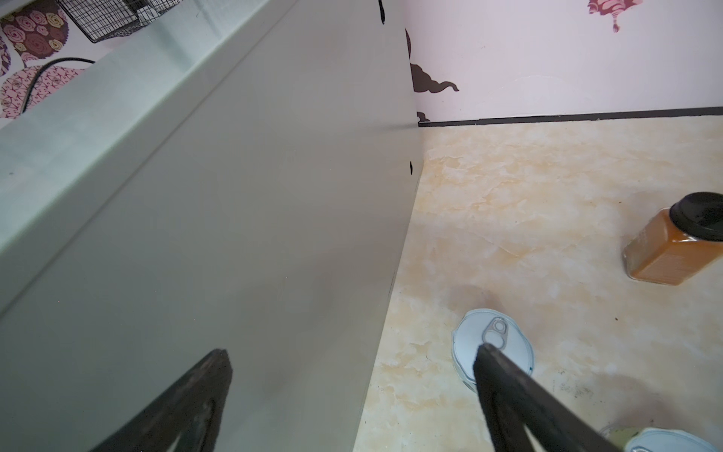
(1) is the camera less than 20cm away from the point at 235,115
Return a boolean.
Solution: True
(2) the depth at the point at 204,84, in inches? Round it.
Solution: The depth is 4in.
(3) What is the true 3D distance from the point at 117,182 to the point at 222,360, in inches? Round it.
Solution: About 3in apart.
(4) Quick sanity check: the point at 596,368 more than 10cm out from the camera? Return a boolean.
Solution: True
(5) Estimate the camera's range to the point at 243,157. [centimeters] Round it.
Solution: About 13cm.
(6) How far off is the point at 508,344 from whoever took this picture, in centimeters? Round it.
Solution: Somewhere near 26cm.
